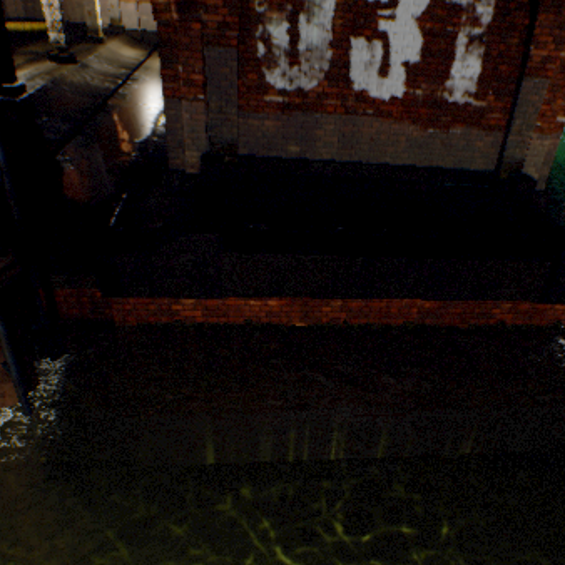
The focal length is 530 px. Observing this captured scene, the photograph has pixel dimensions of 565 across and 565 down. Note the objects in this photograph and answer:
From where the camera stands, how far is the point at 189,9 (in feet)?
27.7

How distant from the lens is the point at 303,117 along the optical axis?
366 inches

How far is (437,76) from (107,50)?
650 inches

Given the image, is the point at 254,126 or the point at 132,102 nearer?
the point at 254,126

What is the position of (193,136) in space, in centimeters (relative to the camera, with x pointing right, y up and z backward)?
(-135, 222, -924)

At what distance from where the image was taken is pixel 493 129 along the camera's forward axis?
9.50 metres

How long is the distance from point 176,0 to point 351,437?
736cm

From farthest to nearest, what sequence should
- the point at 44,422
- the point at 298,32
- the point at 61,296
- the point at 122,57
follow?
the point at 122,57 → the point at 298,32 → the point at 61,296 → the point at 44,422

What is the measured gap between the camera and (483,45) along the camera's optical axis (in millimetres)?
8919

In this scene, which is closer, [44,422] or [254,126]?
[44,422]

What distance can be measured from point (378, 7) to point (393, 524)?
8.50 m

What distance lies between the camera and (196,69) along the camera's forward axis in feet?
28.9

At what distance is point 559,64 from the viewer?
898 centimetres

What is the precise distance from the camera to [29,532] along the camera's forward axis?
739cm

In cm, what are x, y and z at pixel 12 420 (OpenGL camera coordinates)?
(-306, -164, -632)

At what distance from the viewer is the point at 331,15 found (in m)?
8.67

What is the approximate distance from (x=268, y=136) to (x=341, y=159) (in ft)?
4.25

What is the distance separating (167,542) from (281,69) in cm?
795

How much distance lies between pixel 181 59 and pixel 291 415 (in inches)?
229

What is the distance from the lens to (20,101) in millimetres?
13652

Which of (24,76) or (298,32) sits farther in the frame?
(24,76)

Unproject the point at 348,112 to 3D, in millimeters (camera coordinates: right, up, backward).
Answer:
(1148, 2678, -9280)

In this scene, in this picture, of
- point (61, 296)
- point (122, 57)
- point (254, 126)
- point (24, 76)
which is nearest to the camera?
point (61, 296)
